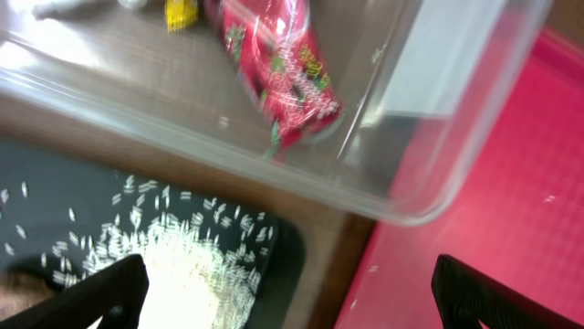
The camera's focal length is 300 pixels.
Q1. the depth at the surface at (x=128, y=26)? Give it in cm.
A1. 17.2

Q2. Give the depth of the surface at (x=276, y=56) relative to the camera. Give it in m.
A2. 0.164

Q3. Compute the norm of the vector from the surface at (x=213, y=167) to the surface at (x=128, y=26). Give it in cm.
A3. 9.7

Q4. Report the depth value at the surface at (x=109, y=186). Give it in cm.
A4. 18.1

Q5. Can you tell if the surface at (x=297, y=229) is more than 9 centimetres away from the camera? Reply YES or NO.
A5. YES

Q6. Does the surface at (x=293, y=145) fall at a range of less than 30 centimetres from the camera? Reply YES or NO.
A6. YES

